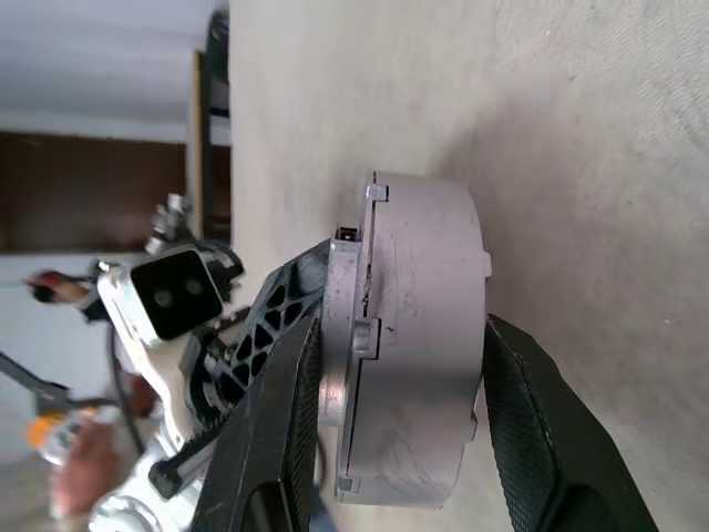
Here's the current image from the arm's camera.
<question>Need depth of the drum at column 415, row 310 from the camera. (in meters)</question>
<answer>Maybe 0.086 meters.</answer>
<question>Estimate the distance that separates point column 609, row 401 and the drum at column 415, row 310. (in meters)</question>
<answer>roughly 0.072 meters</answer>
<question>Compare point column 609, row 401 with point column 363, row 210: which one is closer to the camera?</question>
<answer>Looks like point column 363, row 210.</answer>
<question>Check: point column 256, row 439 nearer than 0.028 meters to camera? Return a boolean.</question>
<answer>false</answer>
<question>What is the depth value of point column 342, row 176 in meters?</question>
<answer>0.285 meters, roughly.</answer>
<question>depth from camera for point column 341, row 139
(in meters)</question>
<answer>Roughly 0.282 meters.</answer>
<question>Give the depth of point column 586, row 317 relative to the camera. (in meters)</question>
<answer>Roughly 0.125 meters from the viewpoint.</answer>
